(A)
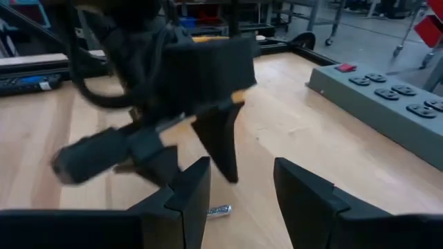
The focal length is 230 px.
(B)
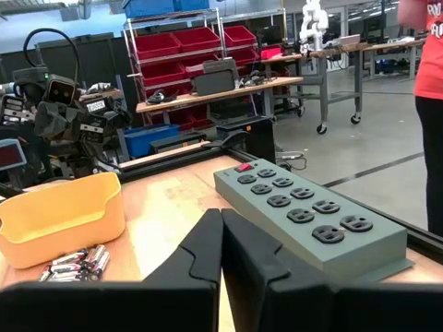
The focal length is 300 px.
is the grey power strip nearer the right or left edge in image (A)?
right
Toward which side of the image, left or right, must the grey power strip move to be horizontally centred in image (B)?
left
